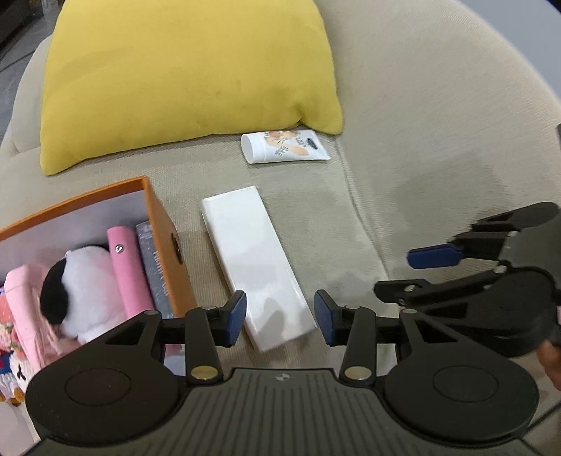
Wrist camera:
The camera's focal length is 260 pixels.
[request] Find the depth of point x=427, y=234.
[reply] Measured from the camera, point x=427, y=234 is 0.275 metres away.
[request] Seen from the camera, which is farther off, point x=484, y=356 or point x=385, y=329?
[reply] Ranking point x=484, y=356 and point x=385, y=329 by depth, the farther comes out as point x=385, y=329.
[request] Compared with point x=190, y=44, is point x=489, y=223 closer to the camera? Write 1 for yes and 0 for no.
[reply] 1
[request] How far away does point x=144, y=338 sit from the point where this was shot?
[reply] Relative to the camera, point x=144, y=338 sits at a depth of 0.071 metres.
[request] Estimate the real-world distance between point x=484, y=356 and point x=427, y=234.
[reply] Straight-line distance, point x=484, y=356 to point x=427, y=234: 0.250 metres.
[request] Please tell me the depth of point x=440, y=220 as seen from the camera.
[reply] The estimated depth of point x=440, y=220 from the camera is 0.260 metres.
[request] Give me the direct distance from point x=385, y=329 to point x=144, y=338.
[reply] In the real scene, point x=385, y=329 and point x=144, y=338 are separated by 0.085 metres, point to point.
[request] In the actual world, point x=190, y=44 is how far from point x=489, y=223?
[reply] From point x=190, y=44 to point x=489, y=223 it is 0.331 metres.
